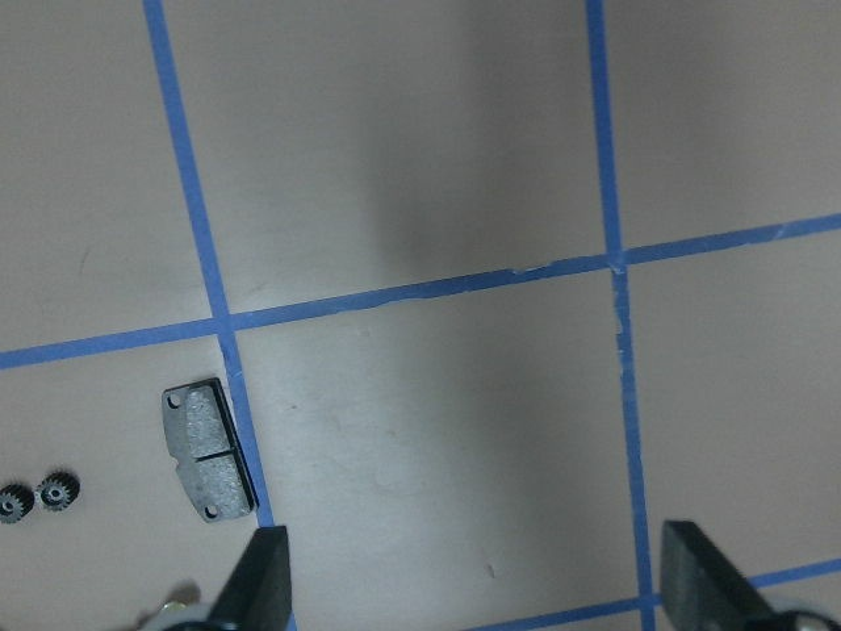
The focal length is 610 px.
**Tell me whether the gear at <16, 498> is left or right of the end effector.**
Left.

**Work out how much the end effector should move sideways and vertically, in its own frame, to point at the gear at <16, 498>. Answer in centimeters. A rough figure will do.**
Left by 26 cm, then down by 8 cm.

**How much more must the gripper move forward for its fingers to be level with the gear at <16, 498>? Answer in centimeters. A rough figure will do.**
Approx. 20 cm.

